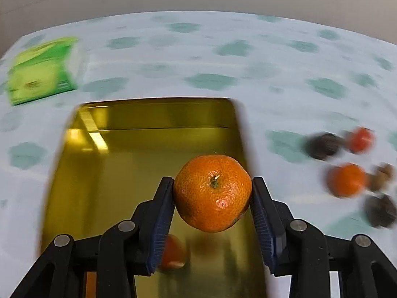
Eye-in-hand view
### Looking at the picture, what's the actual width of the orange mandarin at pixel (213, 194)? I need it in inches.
I'd estimate 1.5 in.

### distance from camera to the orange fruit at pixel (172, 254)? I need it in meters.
Looks like 0.155 m.

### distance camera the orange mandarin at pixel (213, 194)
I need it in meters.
I'd estimate 0.100 m.

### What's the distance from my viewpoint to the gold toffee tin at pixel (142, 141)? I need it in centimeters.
The camera is 24.4 cm from the gold toffee tin at pixel (142, 141).

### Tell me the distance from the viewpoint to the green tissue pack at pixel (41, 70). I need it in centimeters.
The depth is 25.0 cm.

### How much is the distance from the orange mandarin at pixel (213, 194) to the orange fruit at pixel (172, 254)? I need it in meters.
It's about 0.094 m.

